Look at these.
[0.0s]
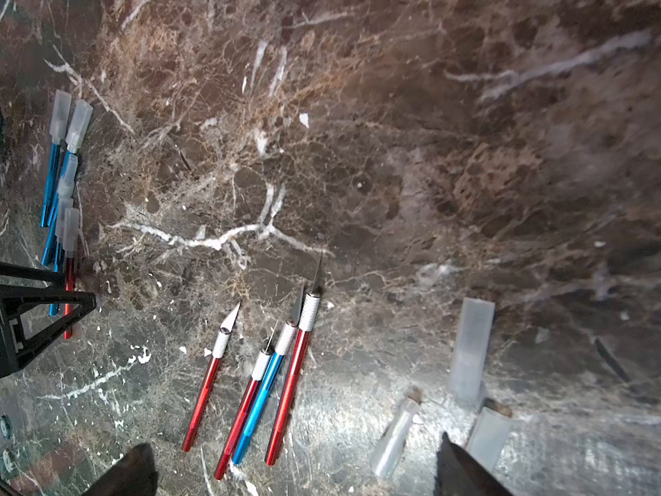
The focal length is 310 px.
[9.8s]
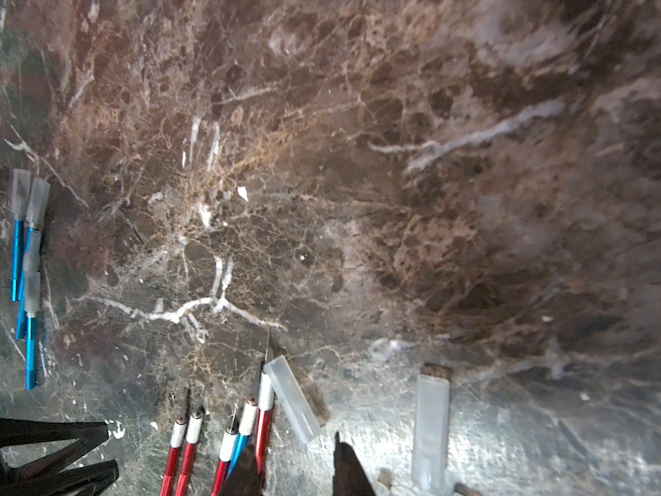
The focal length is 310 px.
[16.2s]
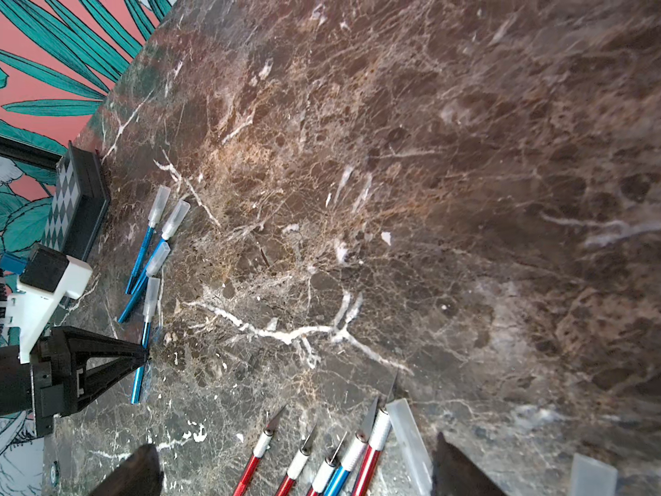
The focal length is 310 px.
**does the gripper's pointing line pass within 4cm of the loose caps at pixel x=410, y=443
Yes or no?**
No.

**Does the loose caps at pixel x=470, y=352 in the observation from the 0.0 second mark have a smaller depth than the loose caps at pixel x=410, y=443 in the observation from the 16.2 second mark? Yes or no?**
Yes.

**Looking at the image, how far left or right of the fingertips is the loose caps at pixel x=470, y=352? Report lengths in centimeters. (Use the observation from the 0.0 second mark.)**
Right by 7.5cm.

